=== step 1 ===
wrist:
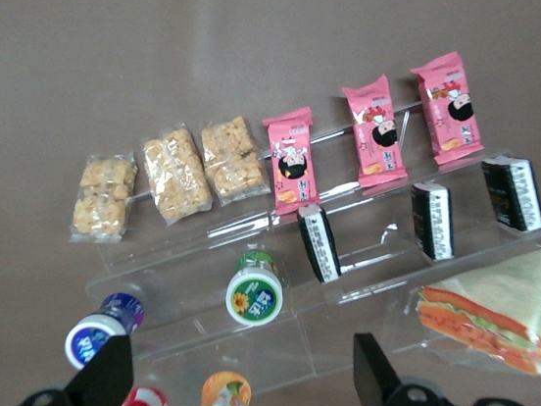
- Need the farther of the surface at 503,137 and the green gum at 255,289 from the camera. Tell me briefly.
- The surface at 503,137.
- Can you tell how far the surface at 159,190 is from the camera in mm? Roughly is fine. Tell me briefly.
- 481 millimeters, roughly.
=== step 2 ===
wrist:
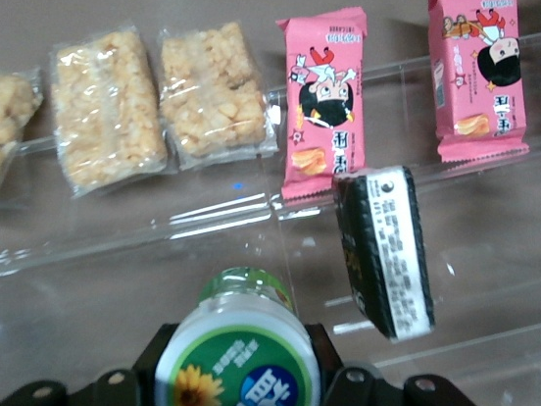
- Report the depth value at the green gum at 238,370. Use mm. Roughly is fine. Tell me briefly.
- The camera is 117 millimeters from the green gum at 238,370.
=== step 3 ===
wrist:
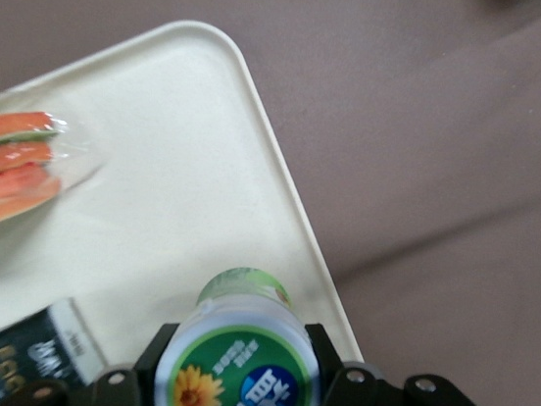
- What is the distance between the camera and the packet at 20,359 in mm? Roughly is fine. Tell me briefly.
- It's 207 millimeters away.
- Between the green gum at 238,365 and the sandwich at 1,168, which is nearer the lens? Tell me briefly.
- The green gum is closer to the camera.
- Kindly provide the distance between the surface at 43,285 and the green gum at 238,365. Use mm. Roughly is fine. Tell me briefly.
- Just about 174 millimeters.
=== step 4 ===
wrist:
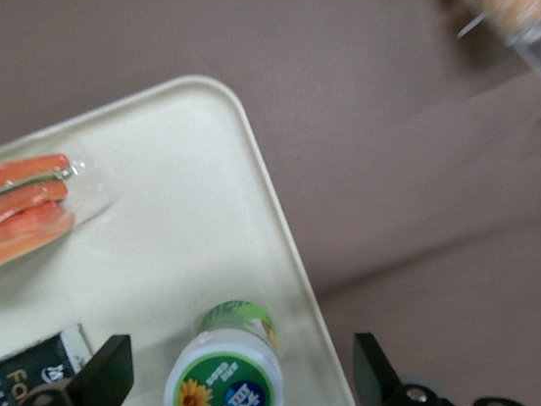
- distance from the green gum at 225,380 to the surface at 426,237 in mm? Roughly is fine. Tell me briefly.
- ~162 millimeters
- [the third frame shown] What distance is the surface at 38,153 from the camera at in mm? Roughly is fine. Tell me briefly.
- It's roughly 217 millimeters from the lens.
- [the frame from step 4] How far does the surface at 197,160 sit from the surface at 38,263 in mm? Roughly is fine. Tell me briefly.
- About 127 millimeters.
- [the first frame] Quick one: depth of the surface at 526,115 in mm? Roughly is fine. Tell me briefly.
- Roughly 504 millimeters from the viewpoint.
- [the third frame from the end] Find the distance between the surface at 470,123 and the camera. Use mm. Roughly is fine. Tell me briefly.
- Around 240 millimeters.
